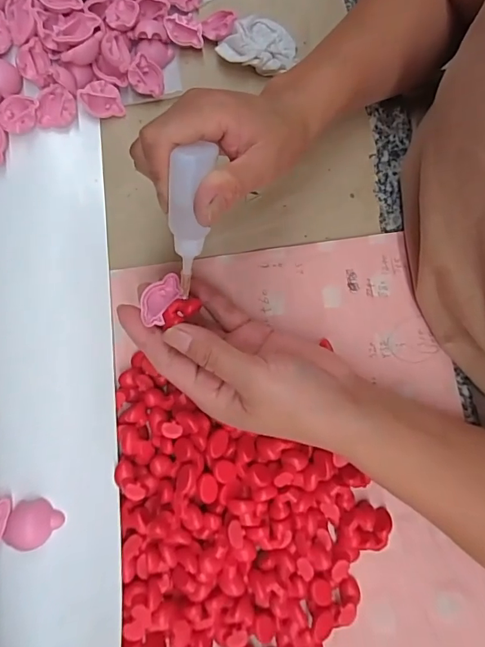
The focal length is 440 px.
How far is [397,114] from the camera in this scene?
0.344 meters

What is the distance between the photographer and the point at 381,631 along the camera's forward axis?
14.35 inches

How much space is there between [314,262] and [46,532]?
0.257 metres

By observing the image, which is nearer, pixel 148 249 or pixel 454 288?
pixel 454 288

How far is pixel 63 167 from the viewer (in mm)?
332

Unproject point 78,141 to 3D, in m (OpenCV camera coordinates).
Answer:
(-0.135, -0.152, 0.333)

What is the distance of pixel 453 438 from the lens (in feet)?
1.019

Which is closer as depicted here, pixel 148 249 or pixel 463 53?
pixel 463 53

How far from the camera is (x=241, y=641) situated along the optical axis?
13.73 inches

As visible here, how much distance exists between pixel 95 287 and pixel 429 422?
256 millimetres

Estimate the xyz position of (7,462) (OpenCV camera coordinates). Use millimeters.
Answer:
(-159, 83, 333)

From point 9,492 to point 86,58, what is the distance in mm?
315

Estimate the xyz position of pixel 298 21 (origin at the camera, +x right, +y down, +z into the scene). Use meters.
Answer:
(0.049, -0.266, 0.332)

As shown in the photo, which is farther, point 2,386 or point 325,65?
point 2,386

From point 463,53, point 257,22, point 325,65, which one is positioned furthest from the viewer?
point 257,22

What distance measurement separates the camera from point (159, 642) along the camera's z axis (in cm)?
35.1

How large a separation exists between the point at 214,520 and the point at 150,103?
309mm

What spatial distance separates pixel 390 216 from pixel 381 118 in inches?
3.36

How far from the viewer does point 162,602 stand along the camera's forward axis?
33.4cm

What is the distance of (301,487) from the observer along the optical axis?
332 millimetres

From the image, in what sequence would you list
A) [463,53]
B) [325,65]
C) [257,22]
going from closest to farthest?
[463,53]
[325,65]
[257,22]

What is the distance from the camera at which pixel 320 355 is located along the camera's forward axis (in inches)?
11.98

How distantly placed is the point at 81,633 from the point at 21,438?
0.121m
